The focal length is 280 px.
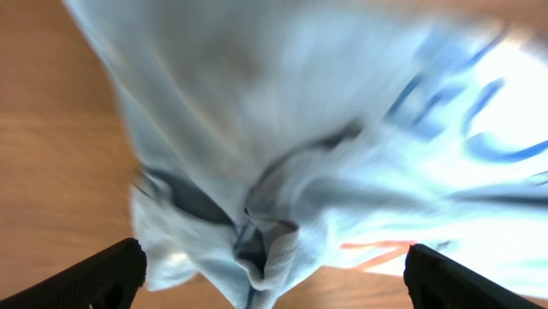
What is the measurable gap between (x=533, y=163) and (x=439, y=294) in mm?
137

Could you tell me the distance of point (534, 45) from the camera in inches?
5.00

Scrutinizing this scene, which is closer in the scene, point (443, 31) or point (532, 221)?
point (443, 31)

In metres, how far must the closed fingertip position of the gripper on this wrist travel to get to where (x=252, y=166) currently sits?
0.09

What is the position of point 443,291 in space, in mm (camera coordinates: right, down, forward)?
(46, 37, 75)

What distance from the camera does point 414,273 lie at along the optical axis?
9.0 centimetres

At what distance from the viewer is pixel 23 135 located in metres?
0.18

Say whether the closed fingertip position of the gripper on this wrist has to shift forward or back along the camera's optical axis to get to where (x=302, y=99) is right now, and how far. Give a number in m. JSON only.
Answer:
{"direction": "forward", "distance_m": 0.057}

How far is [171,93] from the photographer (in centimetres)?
15.8

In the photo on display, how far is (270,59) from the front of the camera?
14.2 centimetres

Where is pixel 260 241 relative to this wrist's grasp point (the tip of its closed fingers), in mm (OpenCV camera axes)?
(-10, 33, 120)

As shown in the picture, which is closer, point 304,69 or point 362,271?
point 304,69

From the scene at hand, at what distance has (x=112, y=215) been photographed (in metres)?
0.22

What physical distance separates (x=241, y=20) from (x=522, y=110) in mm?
152

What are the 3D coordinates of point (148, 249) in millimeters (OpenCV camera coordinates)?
(-108, 80, 236)

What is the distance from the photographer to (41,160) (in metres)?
0.20

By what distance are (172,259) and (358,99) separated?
7.84 inches

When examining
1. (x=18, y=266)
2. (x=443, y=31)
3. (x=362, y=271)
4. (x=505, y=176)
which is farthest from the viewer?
(x=18, y=266)

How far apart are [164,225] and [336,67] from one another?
0.562ft

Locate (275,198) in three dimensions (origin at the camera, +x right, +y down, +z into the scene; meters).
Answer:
(0.000, 0.030, 0.194)

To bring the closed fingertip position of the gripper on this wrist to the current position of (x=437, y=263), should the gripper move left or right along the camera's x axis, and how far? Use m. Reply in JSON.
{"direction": "right", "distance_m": 0.047}

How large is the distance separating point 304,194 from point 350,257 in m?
0.08

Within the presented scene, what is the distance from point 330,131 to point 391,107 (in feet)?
0.12

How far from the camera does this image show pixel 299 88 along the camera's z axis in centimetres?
15.0

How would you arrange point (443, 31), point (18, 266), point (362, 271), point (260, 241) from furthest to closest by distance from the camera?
point (18, 266) → point (362, 271) → point (260, 241) → point (443, 31)

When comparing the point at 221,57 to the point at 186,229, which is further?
the point at 186,229

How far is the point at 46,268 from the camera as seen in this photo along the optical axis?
0.915 ft
